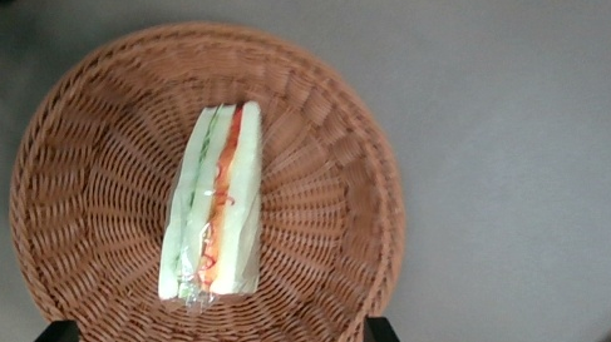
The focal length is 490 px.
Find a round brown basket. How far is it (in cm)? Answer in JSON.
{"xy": [94, 162], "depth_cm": 39.9}
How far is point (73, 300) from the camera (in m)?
0.390
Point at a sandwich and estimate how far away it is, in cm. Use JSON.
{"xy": [215, 202], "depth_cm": 31.2}
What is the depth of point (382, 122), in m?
0.396
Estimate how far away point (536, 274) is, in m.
0.412
